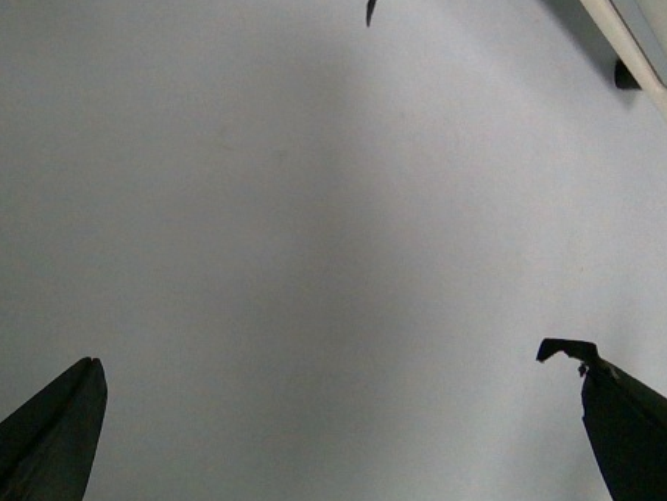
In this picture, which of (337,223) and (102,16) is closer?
(102,16)

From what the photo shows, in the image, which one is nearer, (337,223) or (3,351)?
(3,351)

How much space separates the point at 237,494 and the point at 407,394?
0.240 feet

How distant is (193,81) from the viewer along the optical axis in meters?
0.124

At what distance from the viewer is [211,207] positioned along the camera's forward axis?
132 mm

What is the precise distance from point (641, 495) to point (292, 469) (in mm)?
96

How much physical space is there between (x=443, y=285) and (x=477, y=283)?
0.95 inches

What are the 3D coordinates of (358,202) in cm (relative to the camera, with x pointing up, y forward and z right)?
(1.4, 17.0, 0.7)

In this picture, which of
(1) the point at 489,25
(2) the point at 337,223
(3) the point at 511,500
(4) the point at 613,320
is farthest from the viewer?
(4) the point at 613,320

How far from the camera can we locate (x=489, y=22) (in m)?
0.208

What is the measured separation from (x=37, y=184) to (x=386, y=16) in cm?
10.9

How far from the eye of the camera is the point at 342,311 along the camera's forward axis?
0.559ft

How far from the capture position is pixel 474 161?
214 mm

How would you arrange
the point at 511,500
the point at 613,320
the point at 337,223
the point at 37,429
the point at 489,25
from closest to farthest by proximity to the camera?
the point at 37,429 < the point at 337,223 < the point at 489,25 < the point at 511,500 < the point at 613,320

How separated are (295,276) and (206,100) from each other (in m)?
0.051

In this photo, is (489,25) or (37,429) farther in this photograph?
(489,25)

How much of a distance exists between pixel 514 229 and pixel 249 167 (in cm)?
14.1

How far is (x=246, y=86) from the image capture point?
0.135m

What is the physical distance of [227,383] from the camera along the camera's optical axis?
0.142m

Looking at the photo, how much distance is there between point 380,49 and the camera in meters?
0.167

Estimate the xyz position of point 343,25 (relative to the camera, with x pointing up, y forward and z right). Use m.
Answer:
(0.059, 0.155, 0.003)

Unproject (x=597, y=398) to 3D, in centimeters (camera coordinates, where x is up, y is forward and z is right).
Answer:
(-2.4, 10.1, 4.3)

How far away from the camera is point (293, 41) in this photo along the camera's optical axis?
0.470 ft
